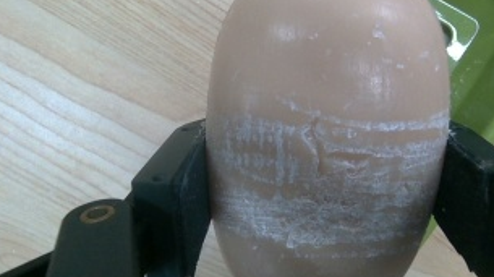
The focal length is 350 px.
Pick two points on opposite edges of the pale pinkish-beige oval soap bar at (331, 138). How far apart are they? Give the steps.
True size ≈ 5.4 cm
Endpoints: (208, 138), (446, 138)
Size in the image = 446 - 208 = 238 px
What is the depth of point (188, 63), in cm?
15.3
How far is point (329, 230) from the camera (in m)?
0.078
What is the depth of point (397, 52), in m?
0.070
